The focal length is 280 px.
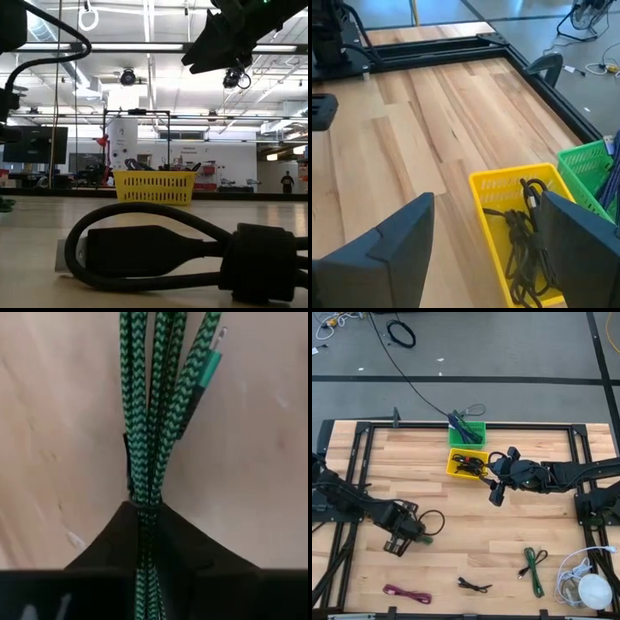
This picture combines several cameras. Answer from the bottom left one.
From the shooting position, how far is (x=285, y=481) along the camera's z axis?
112 mm

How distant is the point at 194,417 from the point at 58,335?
2.21 inches

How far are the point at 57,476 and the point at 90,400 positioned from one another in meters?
0.03

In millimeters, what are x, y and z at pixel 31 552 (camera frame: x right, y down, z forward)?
(-52, 37, 112)

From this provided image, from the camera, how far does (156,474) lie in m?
0.09

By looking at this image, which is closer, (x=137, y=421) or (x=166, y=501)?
(x=137, y=421)

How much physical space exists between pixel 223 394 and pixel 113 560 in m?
0.07

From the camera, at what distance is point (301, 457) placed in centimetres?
11.0

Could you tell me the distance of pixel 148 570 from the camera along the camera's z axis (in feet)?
0.33

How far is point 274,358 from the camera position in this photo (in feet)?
0.33

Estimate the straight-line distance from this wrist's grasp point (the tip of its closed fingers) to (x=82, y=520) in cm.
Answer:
2.6

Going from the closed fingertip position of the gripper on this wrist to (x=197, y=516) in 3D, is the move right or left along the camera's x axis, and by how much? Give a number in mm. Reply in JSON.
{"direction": "right", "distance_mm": 20}

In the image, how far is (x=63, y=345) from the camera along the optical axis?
94 millimetres

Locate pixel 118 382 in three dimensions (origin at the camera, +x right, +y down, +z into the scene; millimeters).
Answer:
(-13, -30, 98)

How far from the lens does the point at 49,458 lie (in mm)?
103

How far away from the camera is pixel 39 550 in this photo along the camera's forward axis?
0.11m

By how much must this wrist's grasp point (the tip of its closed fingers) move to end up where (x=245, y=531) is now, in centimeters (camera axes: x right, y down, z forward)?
(4.0, 0.6, 0.6)

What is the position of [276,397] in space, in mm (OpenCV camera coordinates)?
(43, -24, 104)

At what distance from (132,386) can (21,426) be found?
4.6cm

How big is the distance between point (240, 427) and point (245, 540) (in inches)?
1.83

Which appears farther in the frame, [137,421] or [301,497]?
[301,497]

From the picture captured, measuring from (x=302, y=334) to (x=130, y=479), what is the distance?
0.08 m

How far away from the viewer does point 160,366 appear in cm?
9.0

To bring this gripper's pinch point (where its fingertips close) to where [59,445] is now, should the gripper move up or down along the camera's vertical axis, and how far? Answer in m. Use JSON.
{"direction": "up", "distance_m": 0.028}
